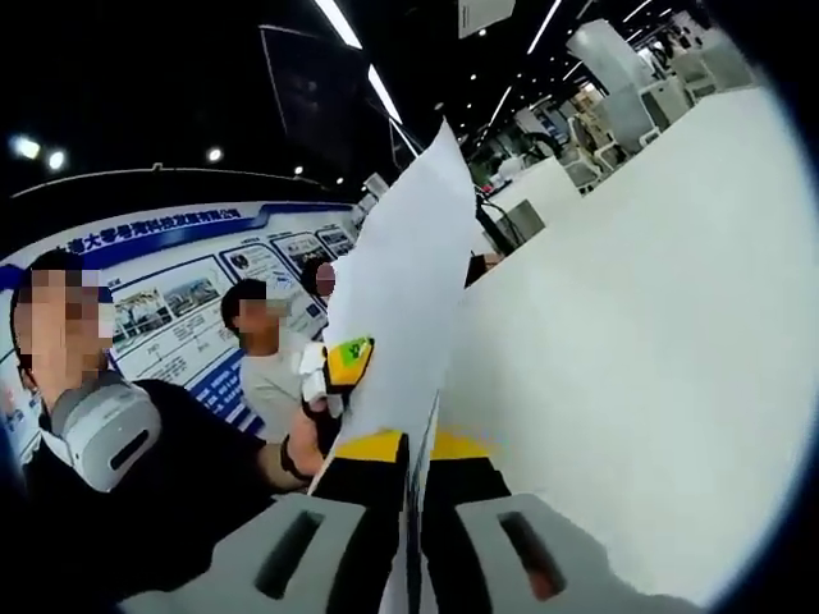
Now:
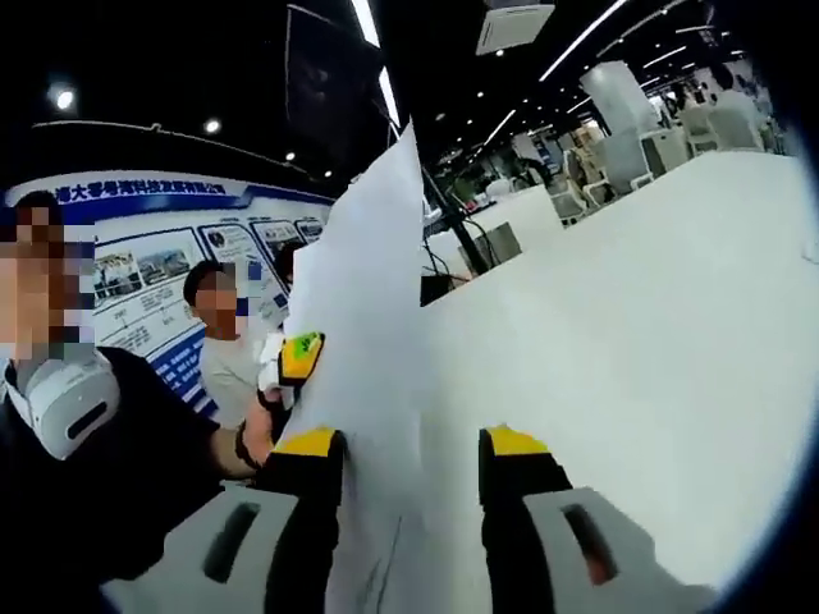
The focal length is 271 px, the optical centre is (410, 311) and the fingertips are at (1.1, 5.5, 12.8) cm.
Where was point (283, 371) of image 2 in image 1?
[331, 379]
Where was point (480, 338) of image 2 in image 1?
[514, 321]
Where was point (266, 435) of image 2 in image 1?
[313, 446]
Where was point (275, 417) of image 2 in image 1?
[320, 427]
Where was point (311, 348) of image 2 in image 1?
[361, 353]
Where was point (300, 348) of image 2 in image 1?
[348, 355]
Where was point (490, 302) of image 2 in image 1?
[518, 283]
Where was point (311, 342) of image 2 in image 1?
[361, 347]
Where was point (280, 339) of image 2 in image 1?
[320, 348]
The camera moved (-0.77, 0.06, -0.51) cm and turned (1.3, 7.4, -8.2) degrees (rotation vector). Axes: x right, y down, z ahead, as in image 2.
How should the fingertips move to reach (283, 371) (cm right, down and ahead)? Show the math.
Match in image 1: (331, 379)
Lens distortion: too large to triangulate
Depth by eye ≈ 20.2 cm
Right of the camera ≈ -10.4 cm
Down from the camera ≈ 5.0 cm
From the fingertips = (right, down, depth) - fingertips = (-10.4, 5.0, 20.2) - (1.1, 5.5, 12.8) = (-11.5, -0.5, 7.4) cm
Between the fingers? no
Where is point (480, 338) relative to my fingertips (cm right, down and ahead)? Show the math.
Match in image 1: (514, 321)
Lens distortion: small
Without the rotation = (514, 321) rotated by (-1.3, -7.4, 8.2) degrees = (473, 338)
Disparity in x = 473 - 480 = -7 px, too small to triangulate
Depth by eye ≈ 29.0 cm
Right of the camera ≈ 7.7 cm
Down from the camera ≈ 3.0 cm
From the fingertips = (right, down, depth) - fingertips = (7.7, 3.0, 29.0) - (1.1, 5.5, 12.8) = (6.6, -2.5, 16.2) cm
Between the fingers? no
